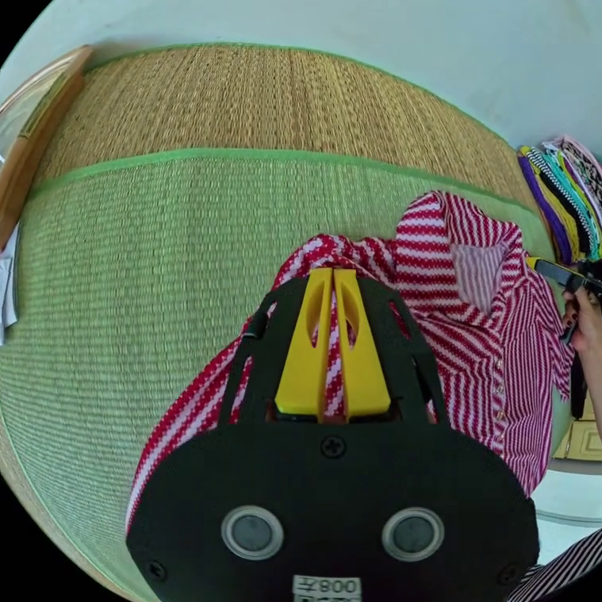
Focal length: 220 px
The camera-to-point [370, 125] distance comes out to 233 millimeters.
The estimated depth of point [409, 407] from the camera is 59 millimeters.
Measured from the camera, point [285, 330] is 89 millimeters away.
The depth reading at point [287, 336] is 86 millimeters.
